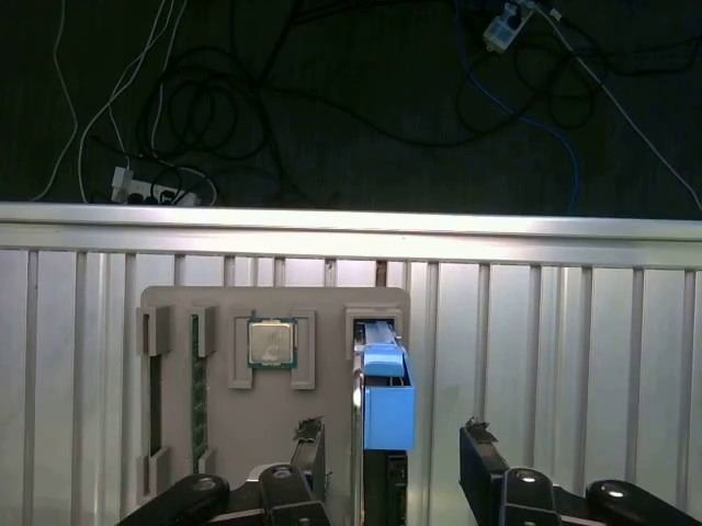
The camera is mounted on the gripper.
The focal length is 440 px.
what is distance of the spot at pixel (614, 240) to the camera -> 33.0 cm or so.
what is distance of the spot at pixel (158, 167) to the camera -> 117.0 cm or so.
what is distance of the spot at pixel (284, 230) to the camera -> 33.8 cm or so.
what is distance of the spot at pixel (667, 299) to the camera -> 32.9 cm or so.
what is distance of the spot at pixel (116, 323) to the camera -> 34.0 cm or so.
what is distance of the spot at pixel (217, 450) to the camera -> 33.3 cm or so.
